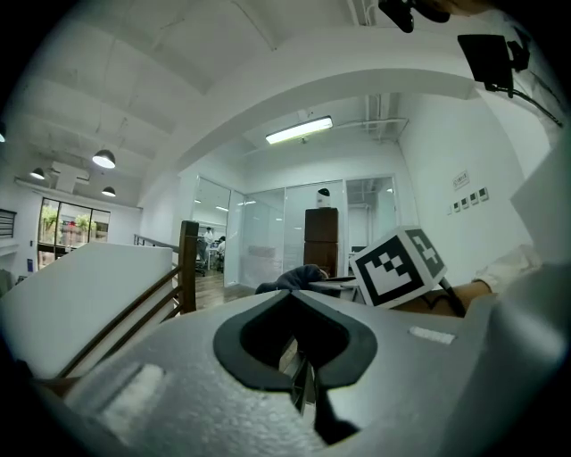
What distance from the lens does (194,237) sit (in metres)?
1.234

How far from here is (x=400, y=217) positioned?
1.919 m

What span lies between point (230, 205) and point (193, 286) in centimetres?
227.3

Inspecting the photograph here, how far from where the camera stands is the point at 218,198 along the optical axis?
9.505 feet

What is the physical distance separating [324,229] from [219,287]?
3057mm

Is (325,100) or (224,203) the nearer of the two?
(325,100)

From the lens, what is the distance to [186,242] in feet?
3.825

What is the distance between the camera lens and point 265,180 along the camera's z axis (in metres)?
3.252

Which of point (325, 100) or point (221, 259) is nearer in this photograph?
point (325, 100)

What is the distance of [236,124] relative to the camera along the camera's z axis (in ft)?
3.361

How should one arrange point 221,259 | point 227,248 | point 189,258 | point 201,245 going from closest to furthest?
1. point 189,258
2. point 227,248
3. point 201,245
4. point 221,259

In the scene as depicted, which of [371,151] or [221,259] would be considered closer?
[371,151]

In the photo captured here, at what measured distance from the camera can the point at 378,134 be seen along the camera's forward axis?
2059 millimetres

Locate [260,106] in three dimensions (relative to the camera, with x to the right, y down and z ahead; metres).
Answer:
(-0.224, -0.927, 0.852)

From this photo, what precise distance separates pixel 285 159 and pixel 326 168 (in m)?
1.024

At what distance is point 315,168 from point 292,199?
83.3cm

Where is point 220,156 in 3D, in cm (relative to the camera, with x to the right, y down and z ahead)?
(-156.0, -157.3, 274.4)

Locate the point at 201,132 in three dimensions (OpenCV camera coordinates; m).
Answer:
(-0.991, -1.049, 1.205)

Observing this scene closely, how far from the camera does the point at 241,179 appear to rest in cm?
336.0

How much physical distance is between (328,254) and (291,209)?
93.39 inches

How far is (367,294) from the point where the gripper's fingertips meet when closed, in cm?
7.6

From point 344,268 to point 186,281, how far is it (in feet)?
7.653

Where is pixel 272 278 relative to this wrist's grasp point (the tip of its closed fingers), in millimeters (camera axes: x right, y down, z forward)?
(-356, 1101, 2705)

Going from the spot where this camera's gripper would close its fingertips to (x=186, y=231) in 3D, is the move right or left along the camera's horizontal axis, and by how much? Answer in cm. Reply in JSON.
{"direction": "left", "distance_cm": 102.5}

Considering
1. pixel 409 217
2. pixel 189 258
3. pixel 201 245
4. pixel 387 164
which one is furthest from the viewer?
pixel 201 245

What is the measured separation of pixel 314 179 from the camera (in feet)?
8.886

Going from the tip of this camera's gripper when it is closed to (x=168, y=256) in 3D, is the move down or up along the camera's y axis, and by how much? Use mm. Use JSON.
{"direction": "down", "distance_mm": 264}
